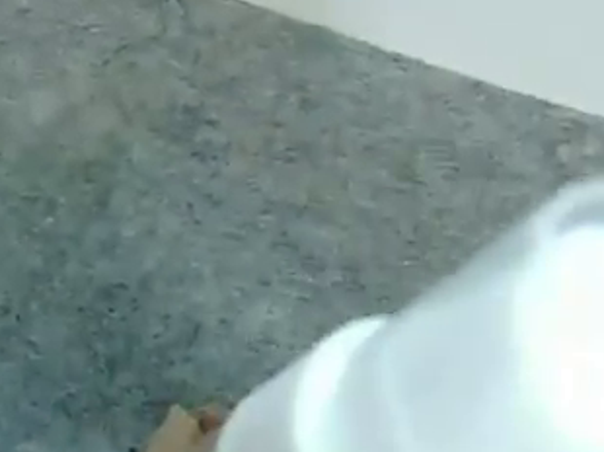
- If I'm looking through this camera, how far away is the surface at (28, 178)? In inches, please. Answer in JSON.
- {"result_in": 9.7}
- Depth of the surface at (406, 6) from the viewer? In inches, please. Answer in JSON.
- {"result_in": 11.2}
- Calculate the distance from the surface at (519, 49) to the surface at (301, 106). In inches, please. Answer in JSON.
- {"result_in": 2.7}
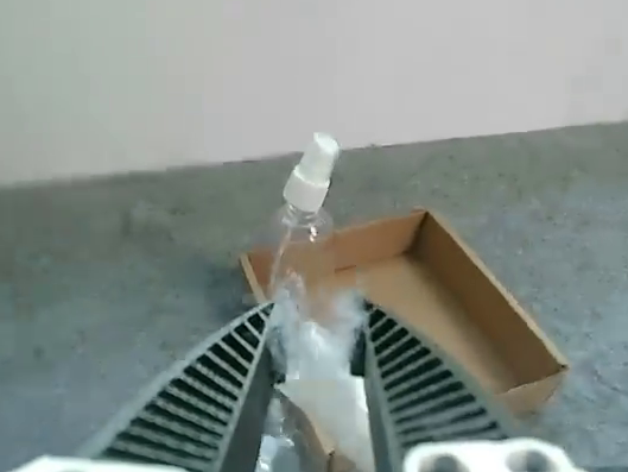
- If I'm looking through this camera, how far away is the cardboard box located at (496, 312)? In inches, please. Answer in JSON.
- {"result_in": 13.9}
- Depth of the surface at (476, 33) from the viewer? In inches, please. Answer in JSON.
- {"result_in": 19.5}
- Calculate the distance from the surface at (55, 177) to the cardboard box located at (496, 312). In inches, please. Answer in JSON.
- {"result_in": 15.2}
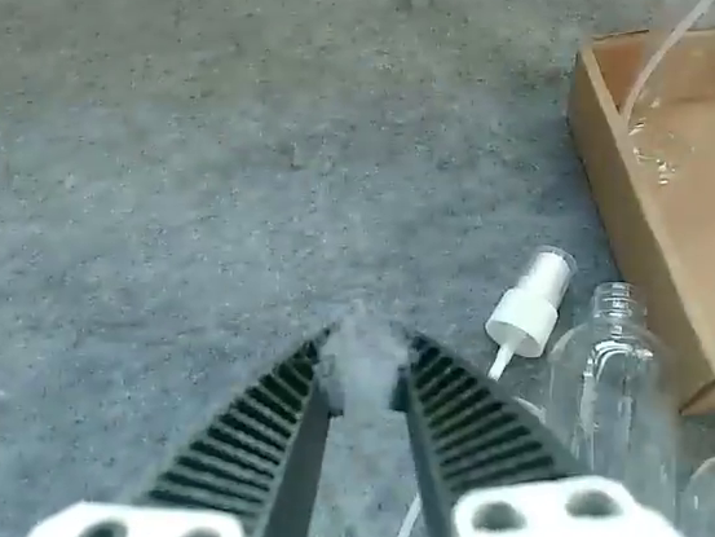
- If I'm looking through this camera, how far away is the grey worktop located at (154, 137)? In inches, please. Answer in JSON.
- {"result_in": 11.9}
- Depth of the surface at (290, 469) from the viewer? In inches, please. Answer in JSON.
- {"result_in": 3.7}
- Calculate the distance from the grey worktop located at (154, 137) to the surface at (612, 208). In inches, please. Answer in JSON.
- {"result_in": 8.8}
